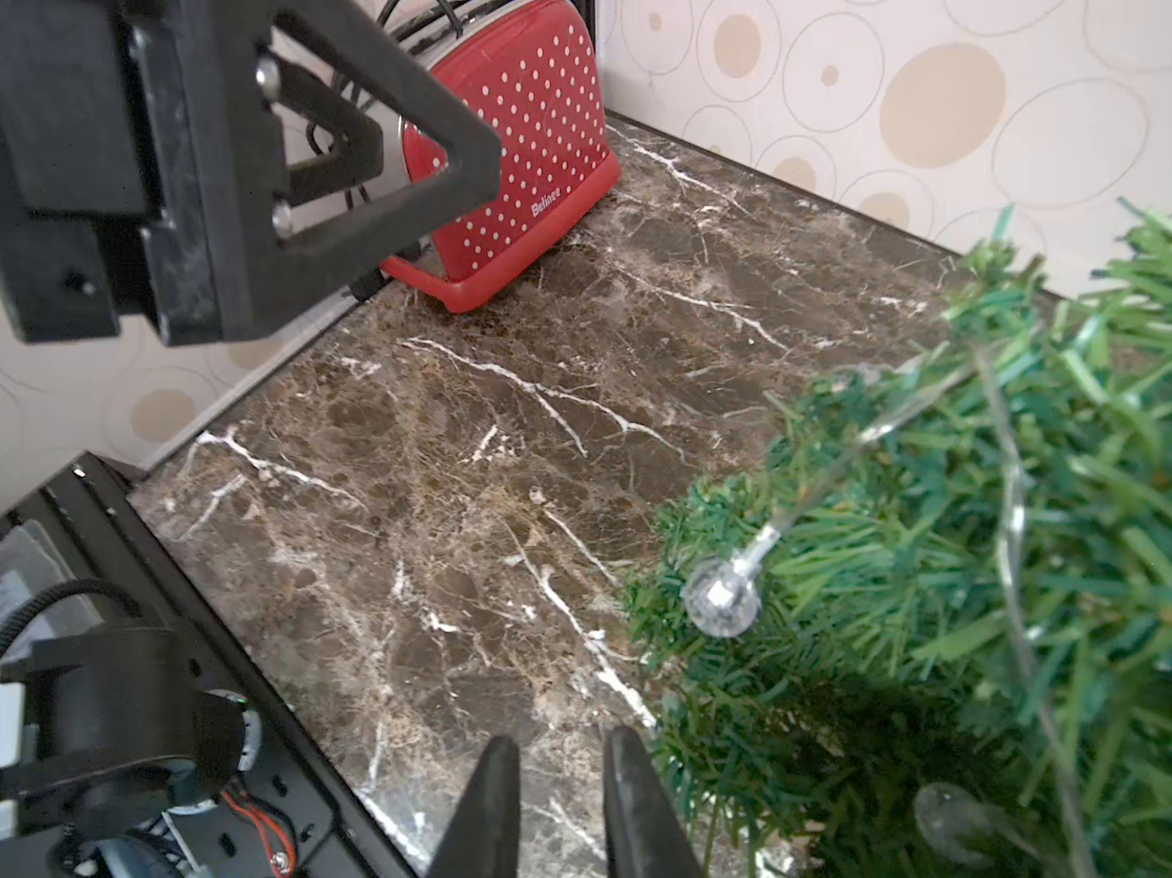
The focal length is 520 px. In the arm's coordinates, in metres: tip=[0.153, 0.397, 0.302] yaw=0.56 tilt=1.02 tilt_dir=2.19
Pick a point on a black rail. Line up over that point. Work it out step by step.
Black rail: pixel (227, 657)
Where the gripper would land: (603, 796)
Error right in the image ~ -0.284 m
Error up in the image ~ 0.082 m
Image right, in the arm's axes = (cos(yaw), sin(yaw)) = (cos(0.56), sin(0.56)) = (0.847, 0.531)
Image up, in the arm's axes = (-sin(yaw), cos(yaw)) = (-0.531, 0.847)
Move = error right * image right + error up * image up = -0.284 * (0.847, 0.531) + 0.082 * (-0.531, 0.847) = (-0.284, -0.081) m
Target = tip + move = (0.153, 0.397) + (-0.284, -0.081) = (-0.131, 0.316) m
Length of the move = sqrt((-0.284)**2 + (-0.081)**2) = 0.295 m
Lined up to begin with (within 0.02 m)? 0.295 >= 0.02, so no
